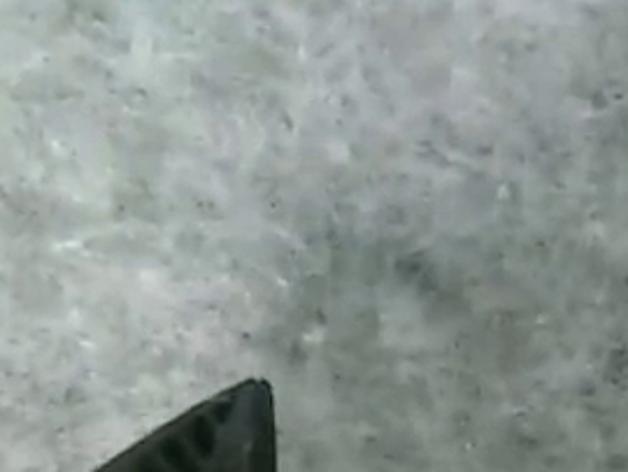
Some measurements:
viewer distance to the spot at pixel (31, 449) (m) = 0.14
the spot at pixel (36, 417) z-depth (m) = 0.14
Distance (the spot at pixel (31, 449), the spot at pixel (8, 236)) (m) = 0.03
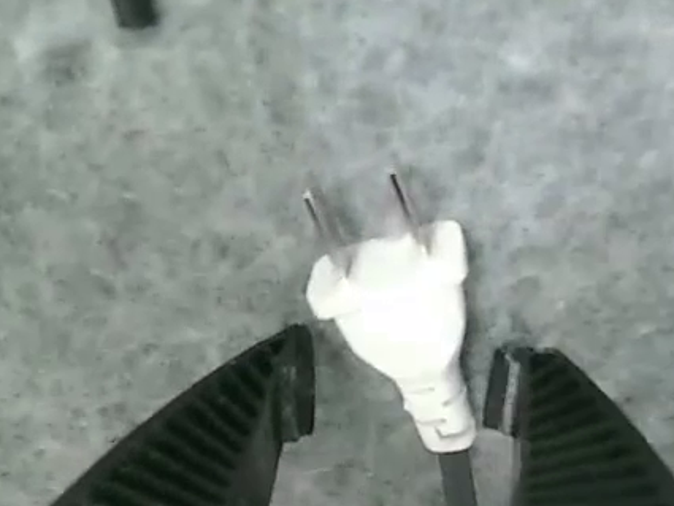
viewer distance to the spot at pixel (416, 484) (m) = 0.14
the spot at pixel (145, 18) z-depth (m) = 0.10
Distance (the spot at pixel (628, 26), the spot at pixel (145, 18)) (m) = 0.07
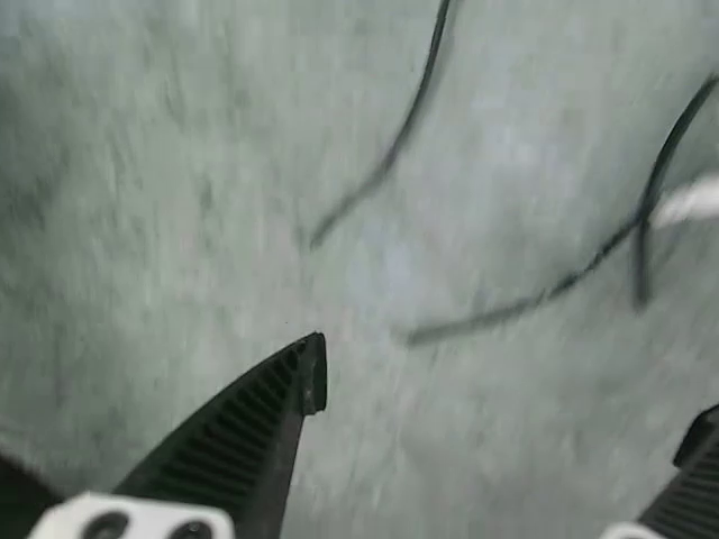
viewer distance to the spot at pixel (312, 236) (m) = 0.22
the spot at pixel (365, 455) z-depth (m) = 0.26
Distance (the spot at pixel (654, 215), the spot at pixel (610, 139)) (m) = 0.04
